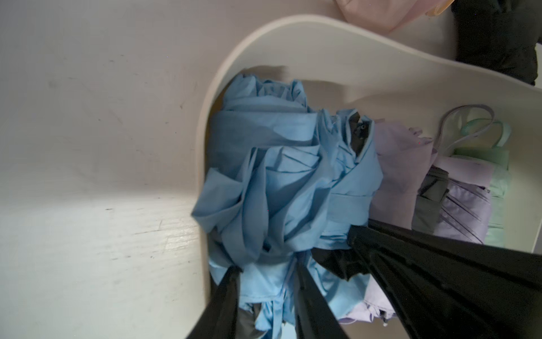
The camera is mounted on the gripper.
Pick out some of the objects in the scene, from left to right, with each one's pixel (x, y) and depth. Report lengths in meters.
light blue fabric bag: [284, 178], 0.093 m
lavender fabric bag: [465, 213], 0.192 m

